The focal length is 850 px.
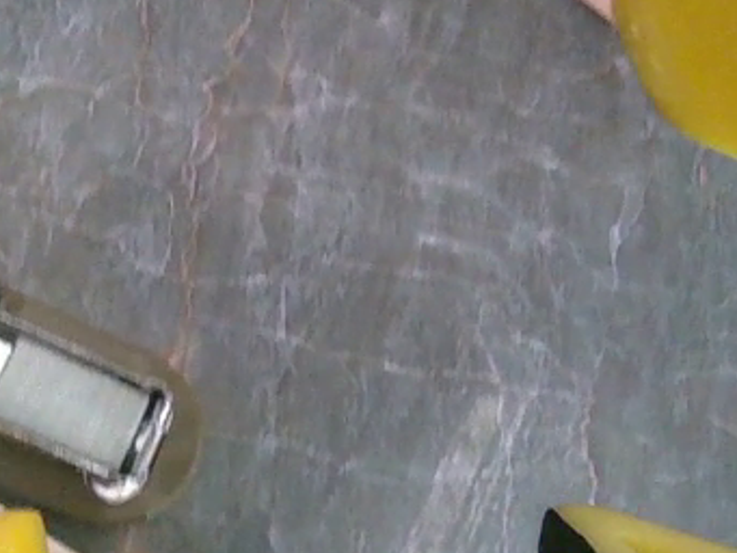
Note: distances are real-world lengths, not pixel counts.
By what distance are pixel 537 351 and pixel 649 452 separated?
0.100ft

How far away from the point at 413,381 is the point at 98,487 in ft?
0.203

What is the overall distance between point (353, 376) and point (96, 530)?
0.051 metres

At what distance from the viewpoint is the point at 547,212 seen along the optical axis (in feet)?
0.597

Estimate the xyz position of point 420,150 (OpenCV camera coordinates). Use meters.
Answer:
(0.010, -0.026, 0.174)

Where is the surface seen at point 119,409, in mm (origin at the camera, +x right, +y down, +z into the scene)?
(-36, 19, 122)

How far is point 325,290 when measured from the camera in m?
0.158

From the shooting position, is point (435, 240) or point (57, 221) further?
point (435, 240)

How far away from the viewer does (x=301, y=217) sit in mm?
159

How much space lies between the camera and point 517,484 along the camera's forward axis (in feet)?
0.534

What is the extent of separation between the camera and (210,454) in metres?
0.142

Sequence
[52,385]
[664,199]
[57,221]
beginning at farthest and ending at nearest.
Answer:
[664,199], [57,221], [52,385]

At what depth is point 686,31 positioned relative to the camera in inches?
2.63

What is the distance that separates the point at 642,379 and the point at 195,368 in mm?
92

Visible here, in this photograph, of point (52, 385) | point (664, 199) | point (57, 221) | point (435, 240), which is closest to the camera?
point (52, 385)

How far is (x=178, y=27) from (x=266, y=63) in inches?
0.73

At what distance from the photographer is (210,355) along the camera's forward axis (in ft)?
0.479

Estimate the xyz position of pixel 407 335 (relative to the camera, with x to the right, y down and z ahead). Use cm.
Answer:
(0.7, 1.1, 16.2)

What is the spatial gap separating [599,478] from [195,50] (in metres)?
0.113

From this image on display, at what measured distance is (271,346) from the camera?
0.494 feet

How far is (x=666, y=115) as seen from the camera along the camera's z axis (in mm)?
76

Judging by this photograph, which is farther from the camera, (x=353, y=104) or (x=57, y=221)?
(x=353, y=104)

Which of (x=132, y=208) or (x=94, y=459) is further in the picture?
(x=132, y=208)
